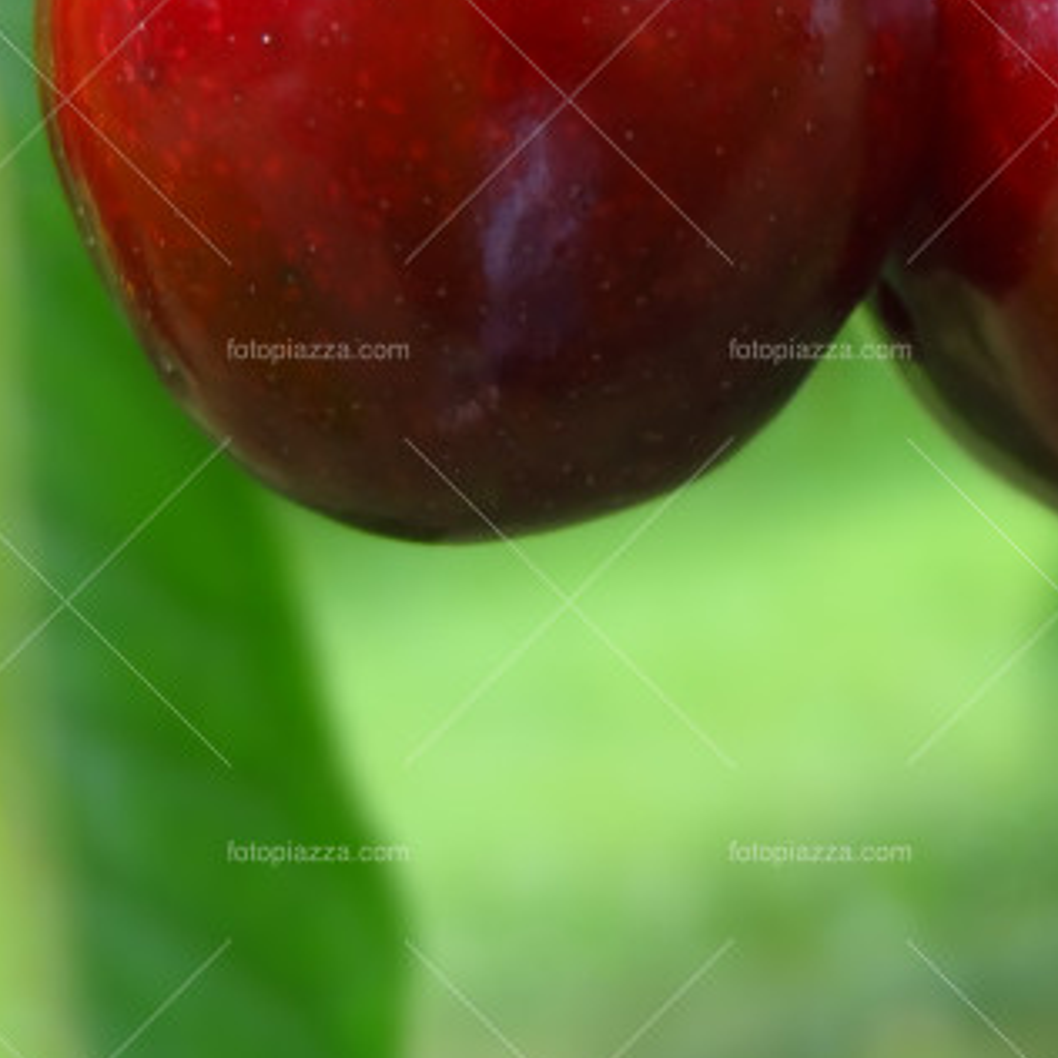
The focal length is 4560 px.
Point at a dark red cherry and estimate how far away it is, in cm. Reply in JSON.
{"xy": [480, 82], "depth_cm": 11.6}
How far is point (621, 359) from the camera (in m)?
0.12
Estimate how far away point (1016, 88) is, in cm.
12.4
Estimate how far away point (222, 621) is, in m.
0.15
